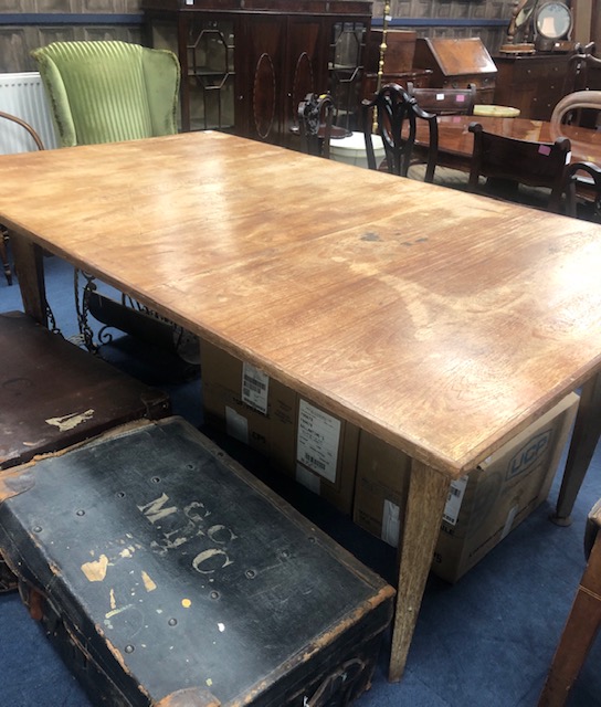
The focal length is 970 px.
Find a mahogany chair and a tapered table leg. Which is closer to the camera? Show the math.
Mahogany chair: pixel (518, 165), depth ≈ 461.8 cm
Tapered table leg: pixel (415, 555), depth ≈ 281.8 cm
Depths: 281.8 < 461.8
Closer to the camera: tapered table leg
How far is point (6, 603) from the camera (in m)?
3.347
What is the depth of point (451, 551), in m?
3.392
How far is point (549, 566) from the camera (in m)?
3.543
